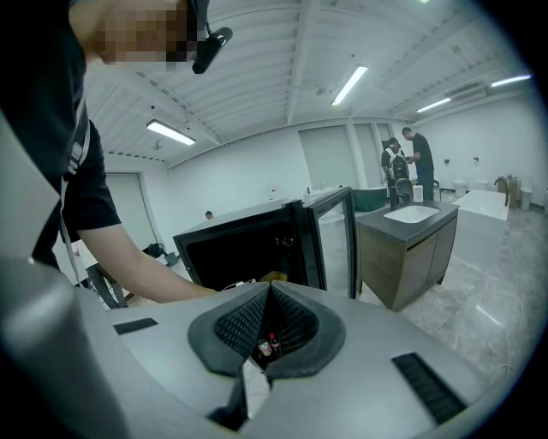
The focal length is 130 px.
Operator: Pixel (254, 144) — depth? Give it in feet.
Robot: 10.8ft
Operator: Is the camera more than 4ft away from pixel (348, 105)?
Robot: yes
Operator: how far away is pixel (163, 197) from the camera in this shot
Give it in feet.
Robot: 10.2ft
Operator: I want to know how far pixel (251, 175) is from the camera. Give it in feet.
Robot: 11.3ft
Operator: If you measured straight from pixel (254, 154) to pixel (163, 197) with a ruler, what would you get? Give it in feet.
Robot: 9.6ft
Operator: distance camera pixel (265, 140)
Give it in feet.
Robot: 10.8ft
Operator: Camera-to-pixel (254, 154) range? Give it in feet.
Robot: 11.0ft
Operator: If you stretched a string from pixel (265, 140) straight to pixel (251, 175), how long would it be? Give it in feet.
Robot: 3.5ft
